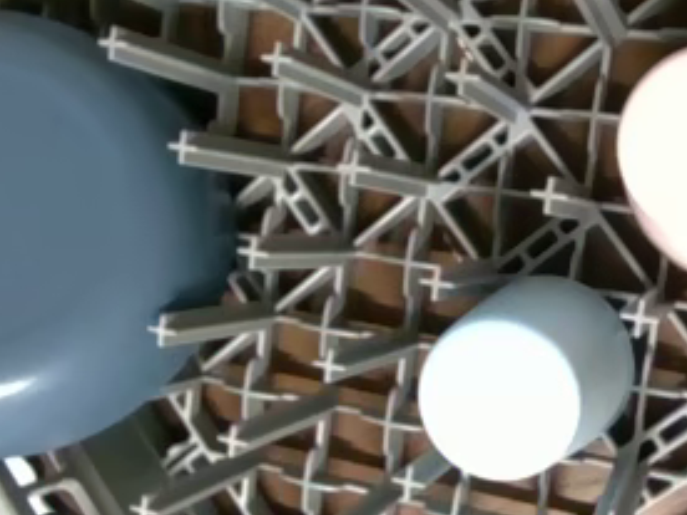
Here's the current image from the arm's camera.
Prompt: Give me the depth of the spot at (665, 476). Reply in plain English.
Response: The distance between the lens and the spot at (665, 476) is 32.6 cm.

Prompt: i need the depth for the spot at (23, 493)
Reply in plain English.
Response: The spot at (23, 493) has a depth from the camera of 38.1 cm.

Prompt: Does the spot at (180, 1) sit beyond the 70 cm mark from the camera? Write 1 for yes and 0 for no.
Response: 0

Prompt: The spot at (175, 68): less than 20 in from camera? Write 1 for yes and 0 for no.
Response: 1

